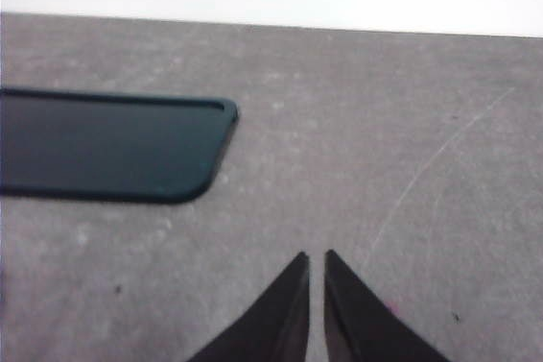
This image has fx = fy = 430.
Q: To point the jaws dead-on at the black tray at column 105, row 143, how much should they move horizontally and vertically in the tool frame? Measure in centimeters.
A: The in-plane displacement from the gripper axis to the black tray at column 105, row 143 amounts to 18.2 cm left and 4.9 cm down.
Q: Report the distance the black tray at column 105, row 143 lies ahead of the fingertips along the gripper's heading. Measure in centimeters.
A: To be level with the black tray at column 105, row 143, the gripper must still advance 25.3 cm.
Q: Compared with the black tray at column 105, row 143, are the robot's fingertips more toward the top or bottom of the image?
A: The robot's fingertips are closer to the bottom edge than the black tray at column 105, row 143.
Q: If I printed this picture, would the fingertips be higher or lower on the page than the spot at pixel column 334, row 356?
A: In the picture, the fingertips appear higher than the spot at pixel column 334, row 356.
